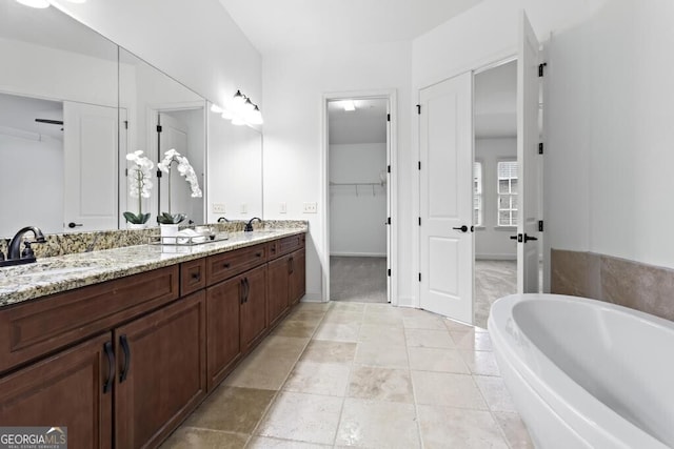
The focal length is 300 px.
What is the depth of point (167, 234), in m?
1.89
